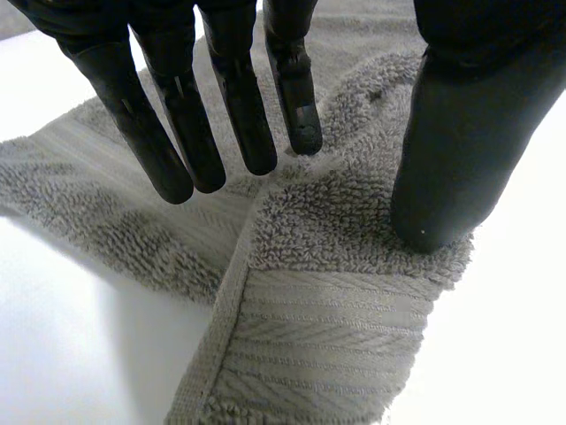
From the viewpoint of this shot, is the point at (69,405) under 7 cm away?
[a] No
[b] Yes

[a] No

What's farther from the viewpoint: the point at (10,298) or the point at (31,50)?
[a] the point at (31,50)
[b] the point at (10,298)

[a] the point at (31,50)

What's the z-distance of the point at (51,93) from the camera?
[a] 67.7 cm
[b] 18.8 cm
[c] 35.7 cm
[d] 128.4 cm

[c] 35.7 cm

